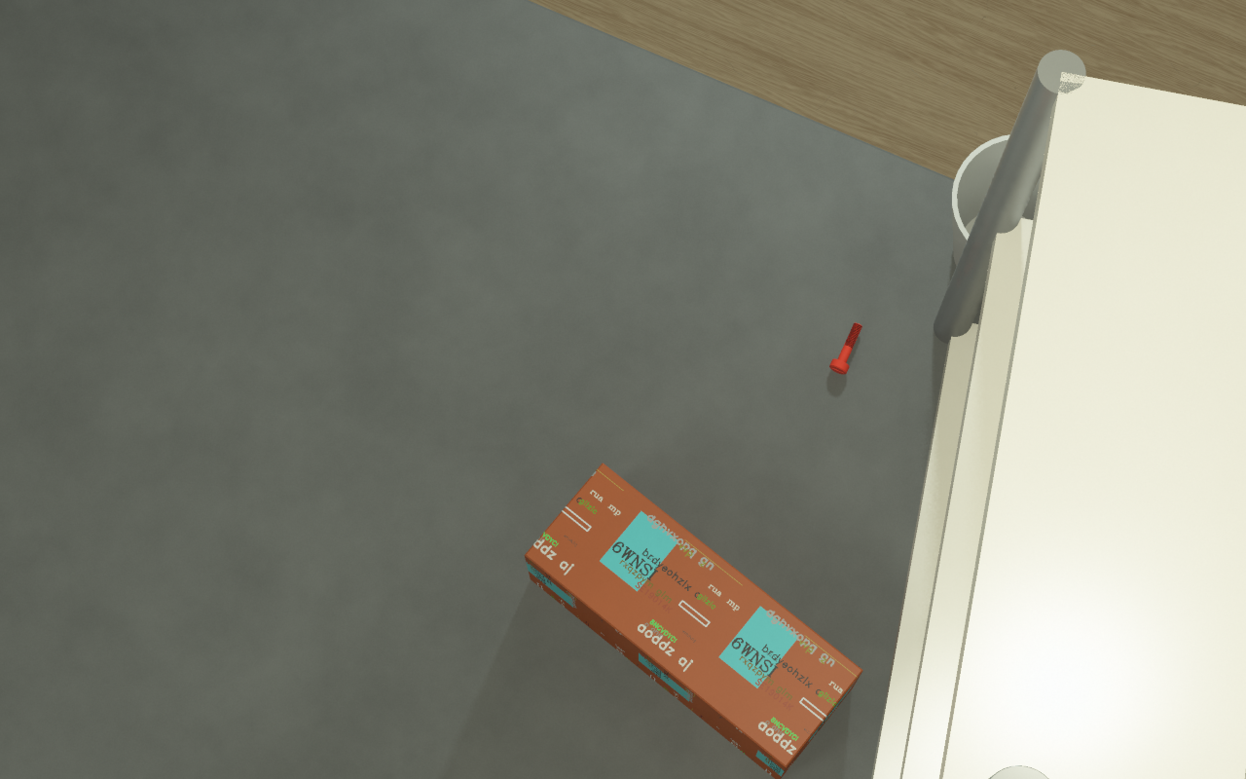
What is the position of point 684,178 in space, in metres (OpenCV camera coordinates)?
(0.039, -0.132, 1.423)

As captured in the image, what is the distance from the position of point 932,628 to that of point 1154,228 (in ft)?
0.817

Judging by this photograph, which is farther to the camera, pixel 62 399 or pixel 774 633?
pixel 62 399

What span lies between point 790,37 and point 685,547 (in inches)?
43.33

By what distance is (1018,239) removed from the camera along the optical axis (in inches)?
47.21

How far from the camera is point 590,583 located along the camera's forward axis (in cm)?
127.9

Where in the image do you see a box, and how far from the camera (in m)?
(691, 621), 1.273 m

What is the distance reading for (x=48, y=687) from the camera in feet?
4.391

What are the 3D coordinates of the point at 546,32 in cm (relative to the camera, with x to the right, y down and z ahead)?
(-4.9, -22.9, 145.1)

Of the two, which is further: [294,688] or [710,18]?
[710,18]

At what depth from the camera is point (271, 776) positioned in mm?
1323

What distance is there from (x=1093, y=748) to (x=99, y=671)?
64.4 cm

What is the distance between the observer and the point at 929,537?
4.407 feet

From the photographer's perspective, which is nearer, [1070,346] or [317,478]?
[1070,346]

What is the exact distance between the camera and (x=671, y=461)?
4.505 feet

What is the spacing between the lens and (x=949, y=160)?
2.245 metres

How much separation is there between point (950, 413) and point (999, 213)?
0.217m

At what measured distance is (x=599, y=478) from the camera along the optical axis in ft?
4.252
